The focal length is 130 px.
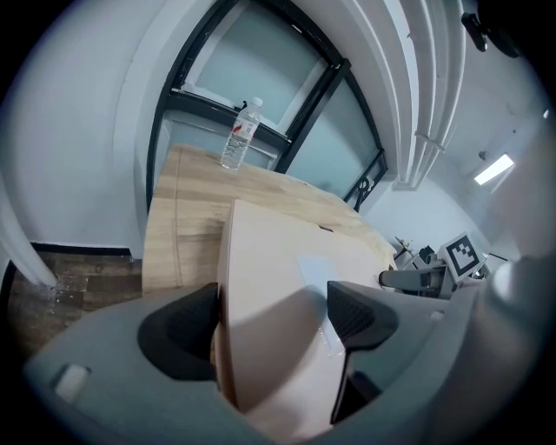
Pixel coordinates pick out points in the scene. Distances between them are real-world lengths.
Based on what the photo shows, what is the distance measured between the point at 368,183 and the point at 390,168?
1657mm

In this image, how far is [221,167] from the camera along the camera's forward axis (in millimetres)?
377

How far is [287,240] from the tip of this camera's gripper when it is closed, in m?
0.04

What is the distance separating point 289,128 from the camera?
91.5cm

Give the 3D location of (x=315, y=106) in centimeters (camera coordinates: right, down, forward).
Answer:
(28.3, -85.3, 77.6)

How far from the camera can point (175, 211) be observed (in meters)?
0.17

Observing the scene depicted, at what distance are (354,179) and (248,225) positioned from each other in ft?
8.10

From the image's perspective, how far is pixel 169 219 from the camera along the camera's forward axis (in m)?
0.15

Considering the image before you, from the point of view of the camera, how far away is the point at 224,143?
783 millimetres

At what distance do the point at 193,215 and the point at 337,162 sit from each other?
175.0cm

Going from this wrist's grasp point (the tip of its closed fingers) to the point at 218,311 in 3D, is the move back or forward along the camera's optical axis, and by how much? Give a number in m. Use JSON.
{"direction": "back", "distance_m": 0.041}

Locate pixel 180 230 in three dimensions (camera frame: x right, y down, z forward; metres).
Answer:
(-0.129, 0.014, 0.150)

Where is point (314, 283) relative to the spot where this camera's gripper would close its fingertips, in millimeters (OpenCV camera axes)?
(22, -2, -12)

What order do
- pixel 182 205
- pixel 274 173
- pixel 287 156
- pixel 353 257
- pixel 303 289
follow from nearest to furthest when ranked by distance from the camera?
pixel 303 289 → pixel 353 257 → pixel 182 205 → pixel 274 173 → pixel 287 156

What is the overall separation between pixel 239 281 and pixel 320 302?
0.206ft

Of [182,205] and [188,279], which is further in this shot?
[182,205]

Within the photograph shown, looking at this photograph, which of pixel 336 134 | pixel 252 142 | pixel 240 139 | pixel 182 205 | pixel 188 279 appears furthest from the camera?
pixel 336 134

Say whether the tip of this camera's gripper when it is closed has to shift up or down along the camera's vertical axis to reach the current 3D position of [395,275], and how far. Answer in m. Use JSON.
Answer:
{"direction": "down", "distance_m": 0.035}

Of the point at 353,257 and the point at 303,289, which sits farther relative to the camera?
the point at 353,257

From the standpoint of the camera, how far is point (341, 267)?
12.5 centimetres

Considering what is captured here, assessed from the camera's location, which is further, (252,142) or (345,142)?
(345,142)

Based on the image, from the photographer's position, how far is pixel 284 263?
0.10 m

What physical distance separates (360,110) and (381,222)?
3.19 meters

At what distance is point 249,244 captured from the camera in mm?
100

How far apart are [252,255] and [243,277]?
20 mm

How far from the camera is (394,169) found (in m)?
2.10

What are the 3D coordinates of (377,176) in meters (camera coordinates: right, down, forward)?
(2.263, -0.993, 2.482)
